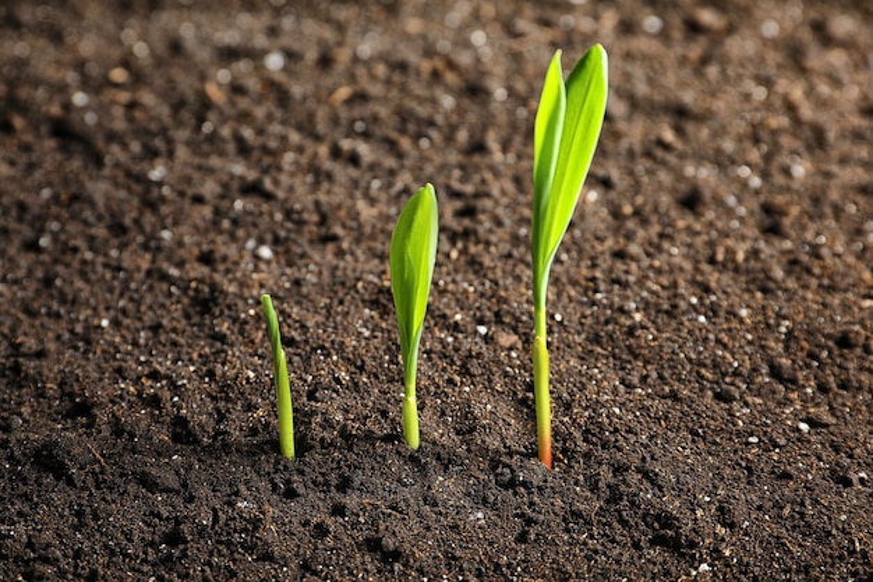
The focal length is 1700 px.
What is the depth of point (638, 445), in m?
0.456
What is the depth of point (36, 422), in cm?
46.7
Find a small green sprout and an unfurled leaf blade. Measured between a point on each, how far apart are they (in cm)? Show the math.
Small green sprout: pixel (561, 187), depth ~ 40.1 cm
Unfurled leaf blade: pixel (576, 145), depth ~ 39.9 cm
Offset across the image ~ 1.0 cm
Depth offset = 40.1 - 39.9 = 0.2 cm
Distance = sqrt(offset across the image**2 + depth offset**2) = sqrt(1.0**2 + 0.2**2) = 1.0 cm
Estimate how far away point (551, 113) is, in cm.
38.8
